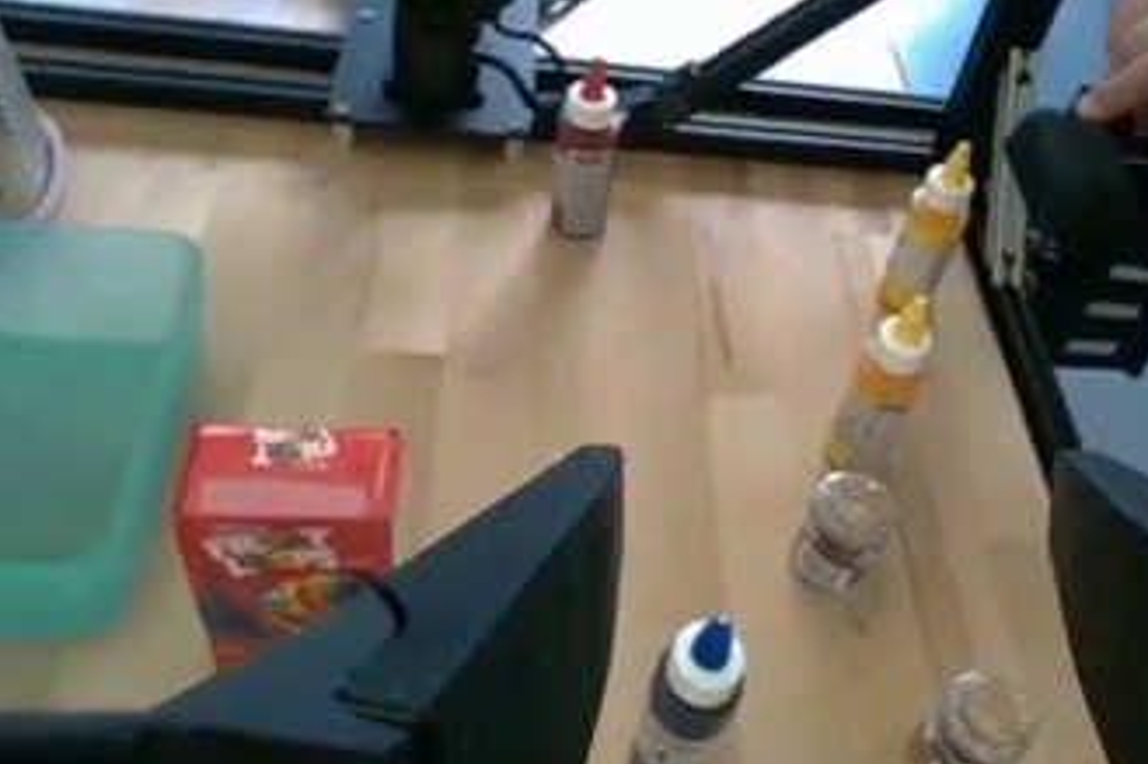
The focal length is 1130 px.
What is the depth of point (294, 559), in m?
0.408
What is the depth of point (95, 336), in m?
0.573
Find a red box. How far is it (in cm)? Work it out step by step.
Location: (291, 538)
Endpoints: (179, 547), (392, 547)
Span in the image = 392 - 179 = 213 px
Physical span ~ 7.3 cm
Distance = focal length * physical span / span in the image = 1130 * 7.3 / 213 = 38.7 cm
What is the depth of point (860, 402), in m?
0.567
